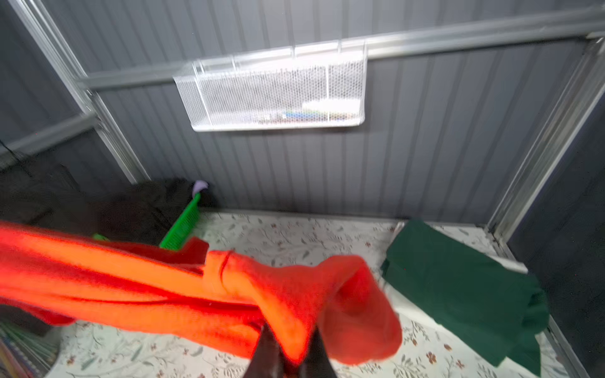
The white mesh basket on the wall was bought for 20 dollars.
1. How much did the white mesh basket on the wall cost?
It cost 20 dollars.
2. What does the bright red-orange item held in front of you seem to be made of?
It seems to be made of soft fabric.
3. Which has the larger depth value, the surface at (308, 17) or the surface at (79, 165)?
the surface at (79, 165)
4. what is distance of the folded dark green t-shirt at (458, 287) to the camera
around 41.6 cm
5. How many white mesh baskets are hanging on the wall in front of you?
Just one.
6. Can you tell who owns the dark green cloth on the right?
No, I can't tell.
